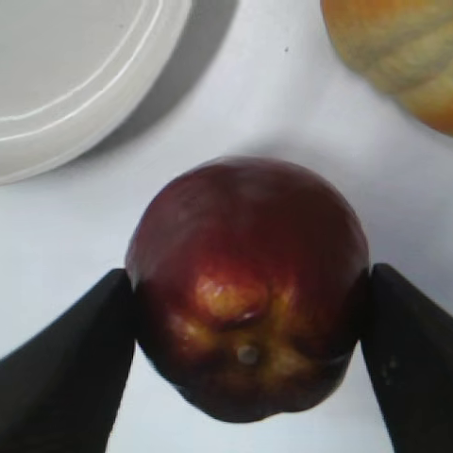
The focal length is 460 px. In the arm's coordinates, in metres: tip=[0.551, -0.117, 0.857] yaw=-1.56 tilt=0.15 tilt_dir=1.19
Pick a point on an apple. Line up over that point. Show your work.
Apple: at (246, 288)
Going straight down, the gripper lands at: (251, 306)
Offset right in the image ≈ 0.001 m
Offset up in the image ≈ 0.017 m
Image right, in the arm's axes = (cos(yaw), sin(yaw)) = (cos(-1.56), sin(-1.56)) = (0.011, -1.000)
Image up, in the arm's axes = (-sin(yaw), cos(yaw)) = (1.000, 0.011)
Move = offset right · image right + offset up · image up = 0.001 · (0.011, -1.000) + 0.017 · (1.000, 0.011) = (0.017, -0.001) m
New position = tip + move = (0.551, -0.117) + (0.017, -0.001) = (0.568, -0.118) m
Distance to move = √(0.017² + (-0.001)²) = 0.017 m
Already lined up (within 0.02 m)? 0.017 < 0.02, so yes
